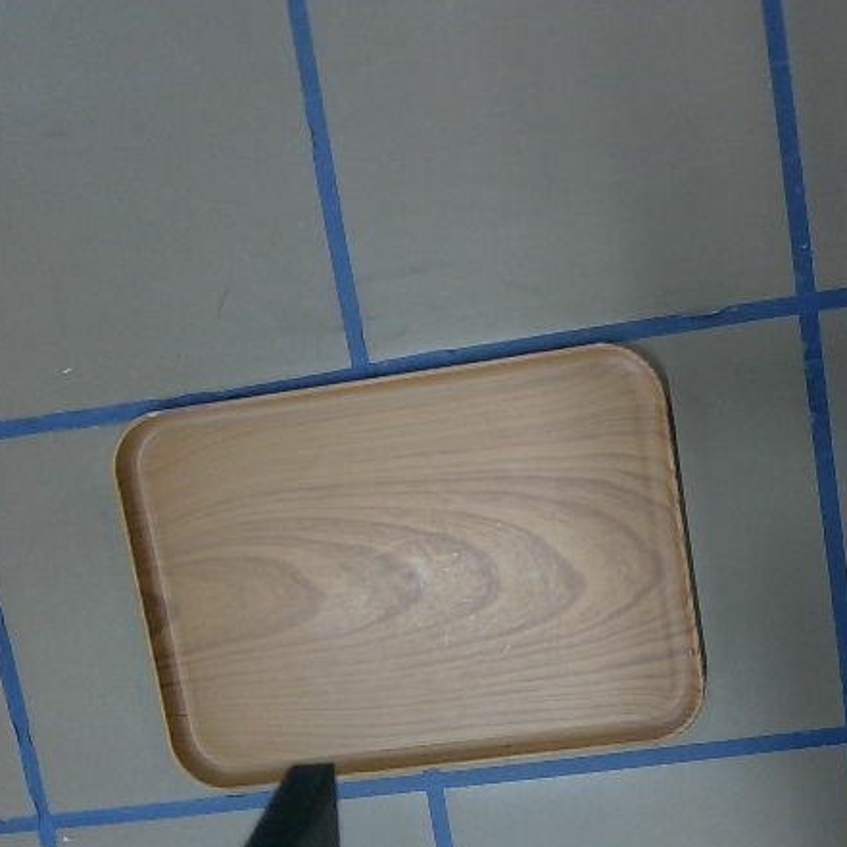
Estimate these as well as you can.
the tray width (real): 31.1 centimetres
